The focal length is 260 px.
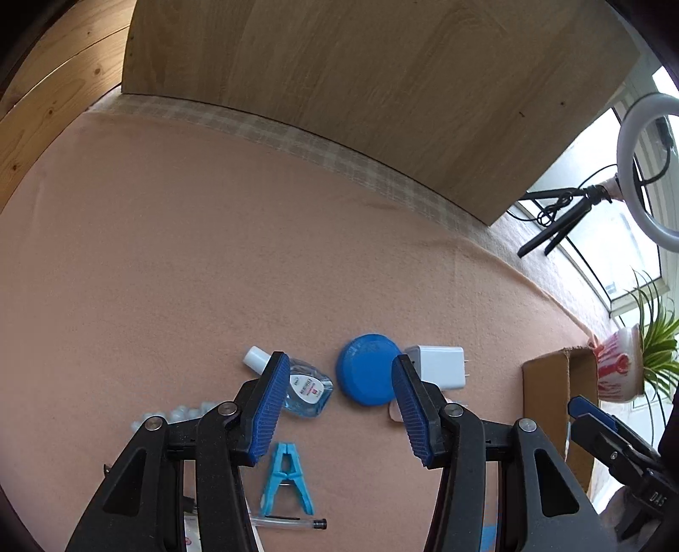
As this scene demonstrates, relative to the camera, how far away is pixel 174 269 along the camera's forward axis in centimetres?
14.2

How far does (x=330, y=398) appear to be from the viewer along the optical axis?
6.03 inches

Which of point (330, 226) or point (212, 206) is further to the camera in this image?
point (330, 226)

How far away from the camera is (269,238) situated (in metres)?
0.17

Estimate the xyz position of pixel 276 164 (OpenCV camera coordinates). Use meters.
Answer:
(-0.055, -0.107, 0.202)

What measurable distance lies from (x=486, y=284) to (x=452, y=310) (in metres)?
0.07

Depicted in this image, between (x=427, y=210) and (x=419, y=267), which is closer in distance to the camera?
(x=419, y=267)

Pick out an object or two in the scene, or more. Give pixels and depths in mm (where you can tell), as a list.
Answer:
- white charger (437, 367): 166 mm
- blue clothespin (287, 474): 120 mm
- blue round lid (368, 370): 155 mm
- small blue-liquid dropper bottle (307, 387): 142 mm
- clear pen (289, 521)

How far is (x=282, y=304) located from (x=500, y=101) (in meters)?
0.27

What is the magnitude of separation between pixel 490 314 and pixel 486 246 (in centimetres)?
9.4

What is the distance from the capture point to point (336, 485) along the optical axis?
0.13 m

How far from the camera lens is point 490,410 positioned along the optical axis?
0.651 feet

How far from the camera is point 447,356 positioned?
0.17 m

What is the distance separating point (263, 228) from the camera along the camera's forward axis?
6.95 inches

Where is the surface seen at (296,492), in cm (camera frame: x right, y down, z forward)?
(-2.7, 12.4, 12.2)

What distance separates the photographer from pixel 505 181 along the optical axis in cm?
24.0

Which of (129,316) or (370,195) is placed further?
(370,195)
